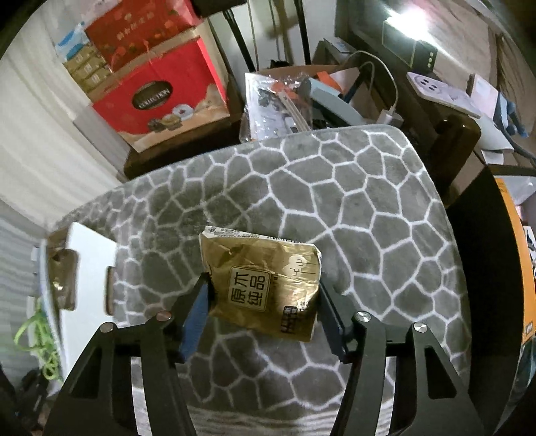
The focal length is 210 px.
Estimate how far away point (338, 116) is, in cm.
40.9
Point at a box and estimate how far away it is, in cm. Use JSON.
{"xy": [176, 93], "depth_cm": 41.1}
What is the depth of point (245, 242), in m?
0.11
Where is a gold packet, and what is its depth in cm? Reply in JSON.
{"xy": [265, 279], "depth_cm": 10.7}
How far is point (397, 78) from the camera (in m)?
0.28
